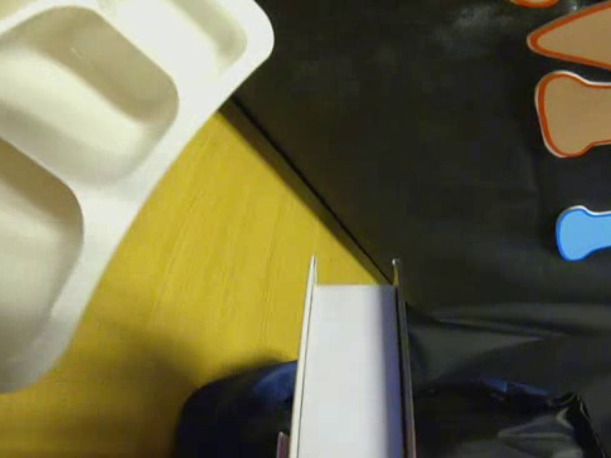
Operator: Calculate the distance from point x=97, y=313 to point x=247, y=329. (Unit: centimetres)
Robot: I get 17.9 centimetres.
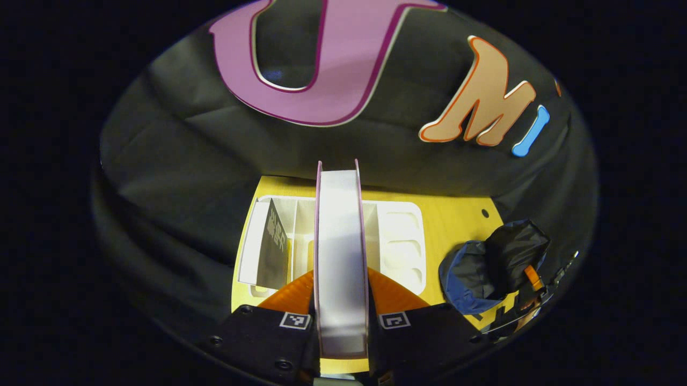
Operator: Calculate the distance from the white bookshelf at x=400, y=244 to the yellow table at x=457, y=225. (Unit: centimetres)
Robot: I get 41.5 centimetres.
